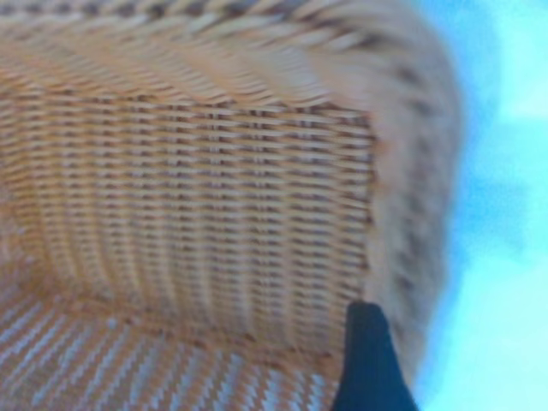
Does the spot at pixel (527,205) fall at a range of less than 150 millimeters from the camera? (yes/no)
No

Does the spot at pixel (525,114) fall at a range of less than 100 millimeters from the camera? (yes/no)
No

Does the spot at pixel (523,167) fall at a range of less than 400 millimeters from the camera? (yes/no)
Yes

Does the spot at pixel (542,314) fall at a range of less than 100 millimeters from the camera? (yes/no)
No

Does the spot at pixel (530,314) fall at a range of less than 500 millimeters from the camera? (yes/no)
Yes

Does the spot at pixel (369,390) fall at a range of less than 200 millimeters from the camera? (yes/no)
Yes

